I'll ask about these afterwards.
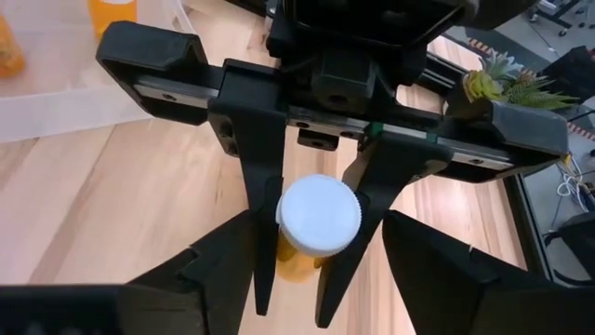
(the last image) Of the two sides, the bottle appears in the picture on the left.
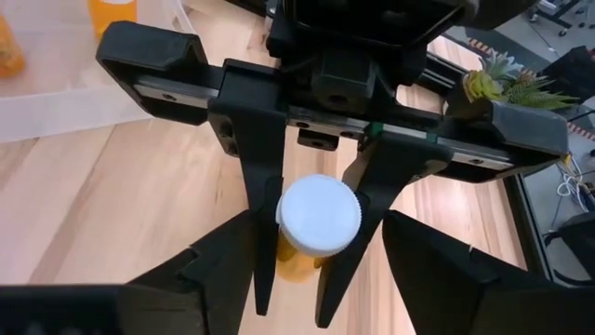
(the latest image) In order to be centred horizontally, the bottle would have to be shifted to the right.
